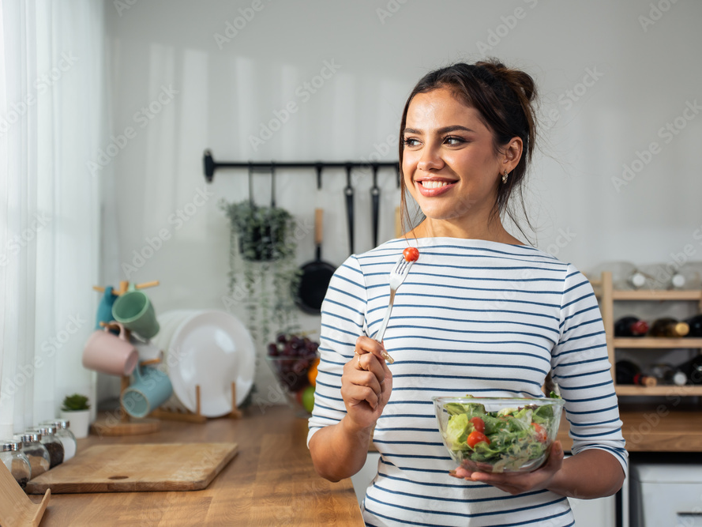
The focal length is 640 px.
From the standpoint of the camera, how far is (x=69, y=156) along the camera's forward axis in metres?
1.45

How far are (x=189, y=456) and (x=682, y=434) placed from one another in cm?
106

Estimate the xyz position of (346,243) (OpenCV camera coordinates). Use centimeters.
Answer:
(-1, -6, 197)

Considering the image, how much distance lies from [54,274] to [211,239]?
646mm

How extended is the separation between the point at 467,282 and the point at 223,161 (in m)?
1.30

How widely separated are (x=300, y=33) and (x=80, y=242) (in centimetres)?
93

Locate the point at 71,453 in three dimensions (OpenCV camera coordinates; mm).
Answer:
(-508, 346, 1151)

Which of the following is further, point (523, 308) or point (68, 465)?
point (68, 465)

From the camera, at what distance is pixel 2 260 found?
3.22 feet

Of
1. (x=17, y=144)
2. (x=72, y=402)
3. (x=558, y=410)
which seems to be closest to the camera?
(x=558, y=410)

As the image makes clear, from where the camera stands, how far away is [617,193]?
197 cm

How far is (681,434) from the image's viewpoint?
55.9 inches

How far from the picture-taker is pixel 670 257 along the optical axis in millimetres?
1956

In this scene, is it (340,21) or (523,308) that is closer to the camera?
(523,308)

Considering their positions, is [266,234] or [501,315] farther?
[266,234]

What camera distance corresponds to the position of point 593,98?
1973mm

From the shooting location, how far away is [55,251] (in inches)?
53.5

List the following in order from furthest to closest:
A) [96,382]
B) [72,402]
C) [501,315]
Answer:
[96,382] > [72,402] > [501,315]

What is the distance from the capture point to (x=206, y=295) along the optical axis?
193 centimetres

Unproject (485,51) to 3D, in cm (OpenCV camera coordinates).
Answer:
(41, -65, 197)

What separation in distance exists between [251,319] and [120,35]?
3.10 feet

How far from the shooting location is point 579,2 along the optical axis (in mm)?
1980

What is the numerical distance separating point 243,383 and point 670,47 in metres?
1.63
